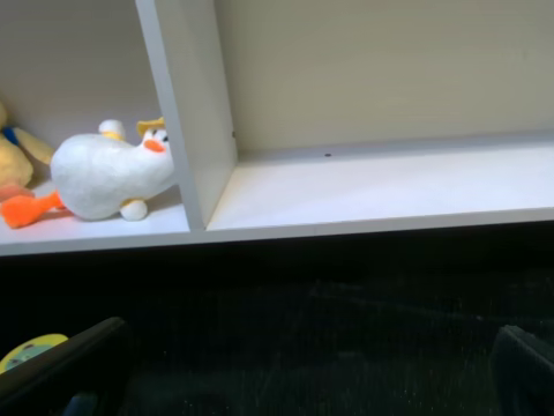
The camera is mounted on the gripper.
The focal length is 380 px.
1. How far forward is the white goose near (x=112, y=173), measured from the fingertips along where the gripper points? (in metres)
Approx. 0.225 m.
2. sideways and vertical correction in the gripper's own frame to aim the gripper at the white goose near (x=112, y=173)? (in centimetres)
17.7 cm to the left / 5.1 cm down.
